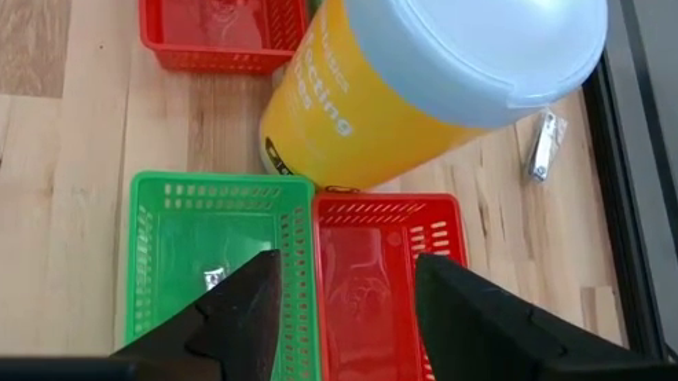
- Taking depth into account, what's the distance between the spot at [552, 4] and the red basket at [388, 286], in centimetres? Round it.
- 24 cm
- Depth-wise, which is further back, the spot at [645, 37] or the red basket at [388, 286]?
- the spot at [645, 37]
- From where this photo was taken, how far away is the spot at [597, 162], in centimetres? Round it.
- 48 cm
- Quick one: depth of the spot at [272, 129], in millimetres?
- 297 mm
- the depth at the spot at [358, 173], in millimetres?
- 267 mm
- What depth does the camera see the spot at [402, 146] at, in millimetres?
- 217 mm
